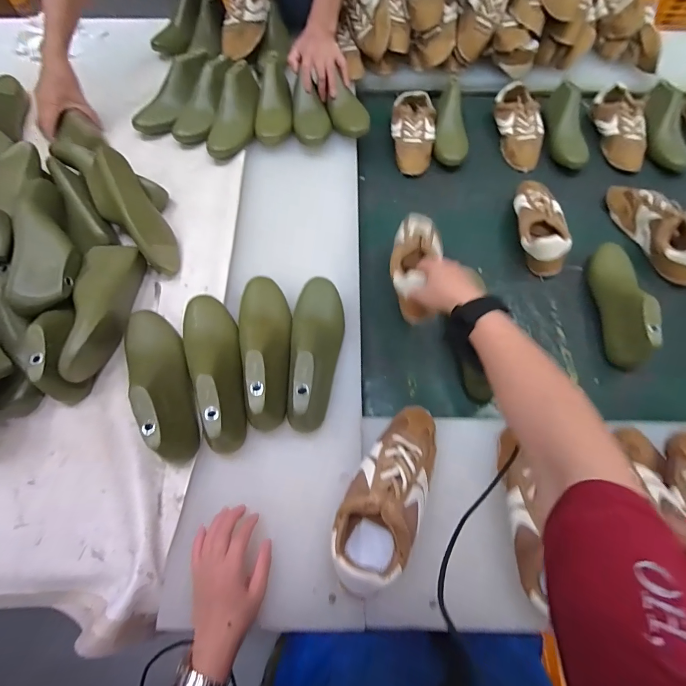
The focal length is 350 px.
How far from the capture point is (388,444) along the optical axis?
0.448 m

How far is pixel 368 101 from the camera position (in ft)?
3.053

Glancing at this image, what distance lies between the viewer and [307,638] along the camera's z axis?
1.552 feet

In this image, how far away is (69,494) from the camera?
0.465 meters

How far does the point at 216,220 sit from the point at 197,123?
276 millimetres

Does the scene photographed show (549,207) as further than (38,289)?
Yes

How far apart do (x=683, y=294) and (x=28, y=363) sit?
42.21 inches

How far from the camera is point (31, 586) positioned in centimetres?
43.0

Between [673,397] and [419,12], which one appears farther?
[419,12]

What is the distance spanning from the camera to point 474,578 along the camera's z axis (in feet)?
1.387

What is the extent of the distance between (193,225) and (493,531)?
678 millimetres

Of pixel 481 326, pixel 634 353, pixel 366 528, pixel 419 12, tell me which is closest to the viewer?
pixel 481 326

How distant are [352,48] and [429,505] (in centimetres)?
101.5

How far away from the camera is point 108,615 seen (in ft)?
1.307

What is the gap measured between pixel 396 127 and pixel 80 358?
30.42 inches

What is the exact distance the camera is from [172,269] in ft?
1.996

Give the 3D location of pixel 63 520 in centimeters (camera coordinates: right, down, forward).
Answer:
(-36.1, 22.8, 45.3)

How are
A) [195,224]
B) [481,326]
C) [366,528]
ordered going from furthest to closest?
[195,224]
[366,528]
[481,326]

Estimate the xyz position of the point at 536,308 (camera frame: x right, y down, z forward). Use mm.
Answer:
(357, -65, 658)

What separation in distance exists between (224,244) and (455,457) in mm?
526

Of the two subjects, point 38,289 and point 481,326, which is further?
point 38,289

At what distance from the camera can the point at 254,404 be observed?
0.443 meters

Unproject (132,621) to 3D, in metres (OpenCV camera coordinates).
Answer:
(-0.245, 0.324, 0.412)
